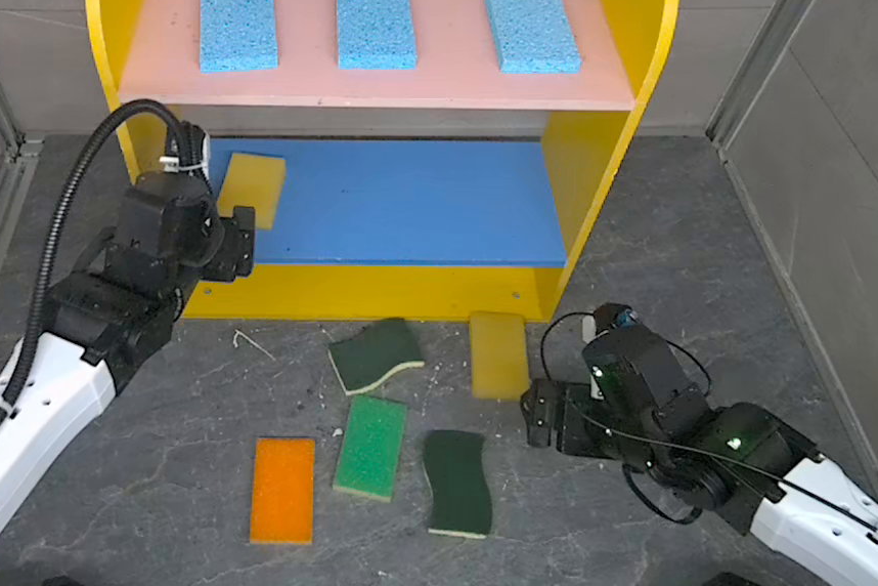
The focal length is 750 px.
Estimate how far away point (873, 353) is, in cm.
93.9
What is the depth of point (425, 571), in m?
0.813
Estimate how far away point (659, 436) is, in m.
0.608
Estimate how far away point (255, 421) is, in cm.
92.5
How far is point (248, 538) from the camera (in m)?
0.820
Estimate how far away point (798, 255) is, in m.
1.107
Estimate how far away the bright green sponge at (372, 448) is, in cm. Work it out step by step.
Actual size ≈ 11.2 cm
Endpoints: (362, 496), (381, 401)
Apparent size = √((381 - 362)² + (496 - 401)²) = 97 px
Distance from the camera = focal length · actual size / apparent size = 750 · 11.2 / 97 = 86.6 cm
